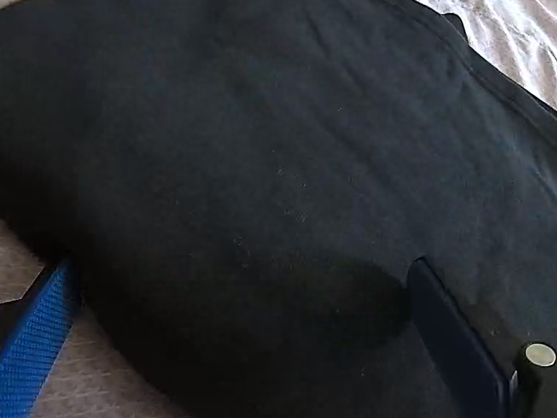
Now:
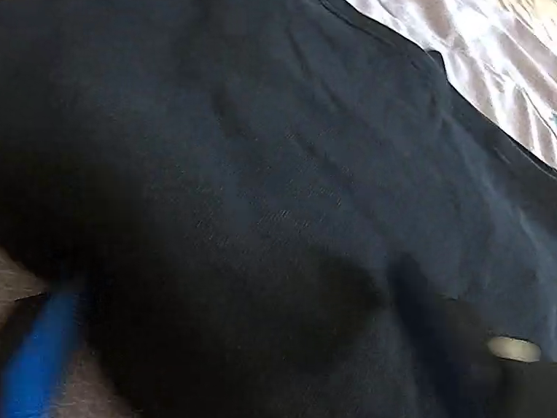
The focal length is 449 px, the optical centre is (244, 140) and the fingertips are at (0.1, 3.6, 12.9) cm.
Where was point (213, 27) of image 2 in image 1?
[228, 12]
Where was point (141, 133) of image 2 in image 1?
[153, 129]
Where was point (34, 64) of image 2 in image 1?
[51, 66]
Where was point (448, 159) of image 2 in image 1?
[469, 122]
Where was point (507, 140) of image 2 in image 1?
[530, 100]
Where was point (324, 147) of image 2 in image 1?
[340, 123]
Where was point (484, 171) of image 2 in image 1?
[507, 131]
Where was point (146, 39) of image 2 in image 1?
[160, 29]
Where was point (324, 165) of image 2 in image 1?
[340, 141]
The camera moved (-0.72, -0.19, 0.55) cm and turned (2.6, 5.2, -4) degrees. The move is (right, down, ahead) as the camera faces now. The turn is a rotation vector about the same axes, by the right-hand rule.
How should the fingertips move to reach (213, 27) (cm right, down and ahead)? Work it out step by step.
In image 1: (228, 12)
Lens distortion: small
With the camera's turn undone = (228, 12) rotated by (-2.6, -5.2, 4) degrees = (196, 31)
Shift in x = 196 − 213 = -17 px
Pixels from centre = 196 − 244 = -48 px
Depth = (focal length × move right − pixels from centre × move ahead) / shift = (449 × (-0.72) − (-48) × 0.55) / (-17) = (-323.28 − (-26.4)) / (-17) = -296.88 / (-17) = 17.5 cm
Right of the camera = (x − centre x) × depth / focal length = (213 − 244) × 17.5 / 449 = -1.2 cm
Down from the camera = (y − centre y) × depth / focal length = (27 − 140) × 17.5 / 449 = -4.4 cm
From the fingertips = (right, down, depth) − fingertips = (-1.2, -4.4, 17.5) − (0.1, 3.6, 12.9) = (-1.3, -8.0, 4.6) cm
Would the fingertips close on that exact spot? no
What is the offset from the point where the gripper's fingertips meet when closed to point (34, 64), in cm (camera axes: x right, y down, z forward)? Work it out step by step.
In image 1: (51, 66)
Lens distortion: too large to triangulate
Depth ≈ 11.7 cm
Right of the camera ≈ -6.0 cm
Down from the camera ≈ -2.2 cm
From the fingertips = (right, down, depth) − fingertips = (-6.0, -2.2, 11.7) − (0.1, 3.6, 12.9) = (-6.1, -5.8, -1.2) cm
Would the fingertips close on that exact spot? no
